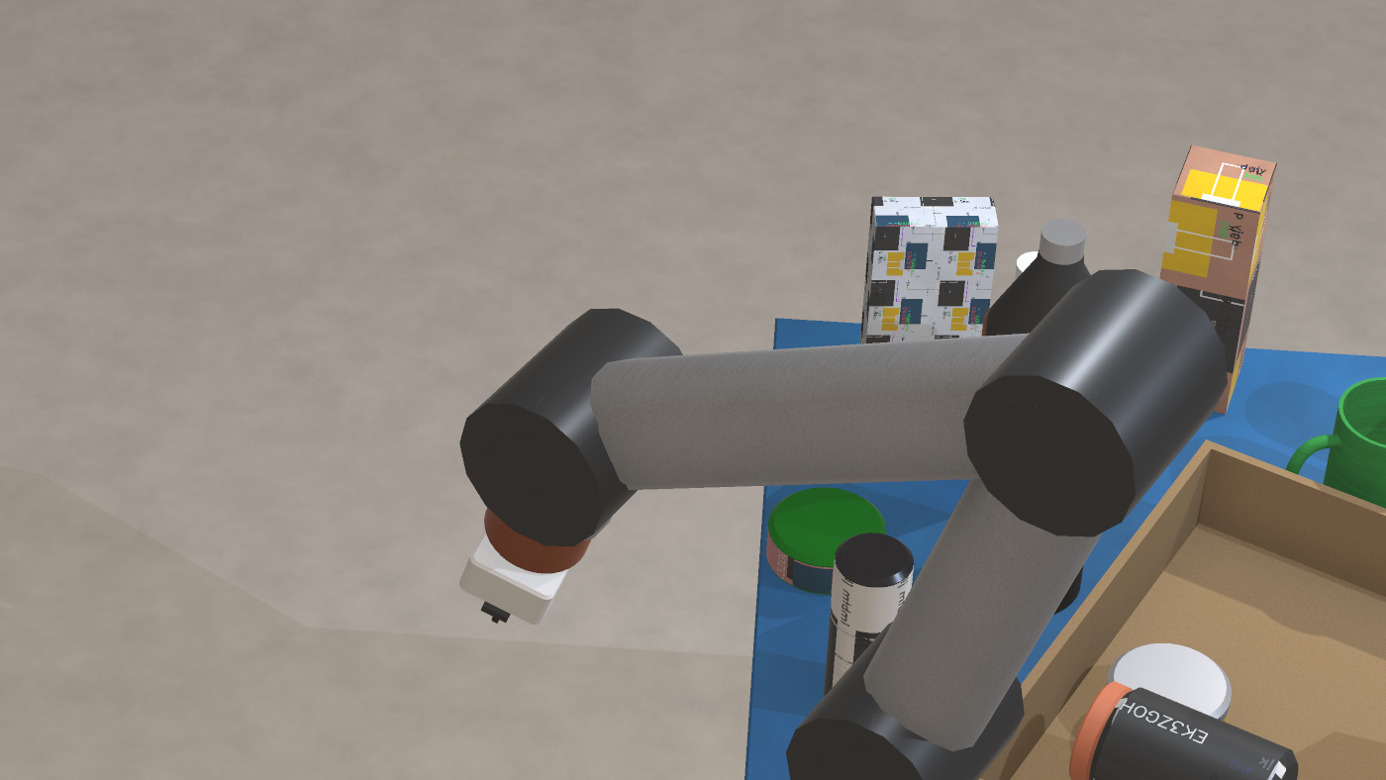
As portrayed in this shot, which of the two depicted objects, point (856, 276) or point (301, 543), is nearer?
point (301, 543)

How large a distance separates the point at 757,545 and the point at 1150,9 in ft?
4.027

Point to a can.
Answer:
[816,535]

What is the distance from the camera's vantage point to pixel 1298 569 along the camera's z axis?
8.332 ft

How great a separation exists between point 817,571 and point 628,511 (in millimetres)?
1418

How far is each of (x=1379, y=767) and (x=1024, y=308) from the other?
0.399 metres

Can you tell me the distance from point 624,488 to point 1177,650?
49.8 cm

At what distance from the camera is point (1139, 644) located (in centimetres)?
247.3

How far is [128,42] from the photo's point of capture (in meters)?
4.576

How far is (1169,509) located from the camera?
2486 millimetres

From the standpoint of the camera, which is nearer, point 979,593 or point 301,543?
point 979,593

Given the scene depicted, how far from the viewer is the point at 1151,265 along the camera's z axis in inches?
168.45

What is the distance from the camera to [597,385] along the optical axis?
210.5 centimetres

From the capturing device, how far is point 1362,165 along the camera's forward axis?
4457 mm

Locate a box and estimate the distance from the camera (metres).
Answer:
(1220, 243), 2.584 metres

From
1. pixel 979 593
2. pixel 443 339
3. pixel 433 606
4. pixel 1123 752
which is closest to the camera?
pixel 979 593

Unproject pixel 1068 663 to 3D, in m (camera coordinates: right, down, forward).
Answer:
(0.257, 0.187, 2.393)

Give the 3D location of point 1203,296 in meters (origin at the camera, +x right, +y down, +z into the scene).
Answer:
(0.381, -0.070, 2.617)

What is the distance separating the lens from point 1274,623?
2.495 metres
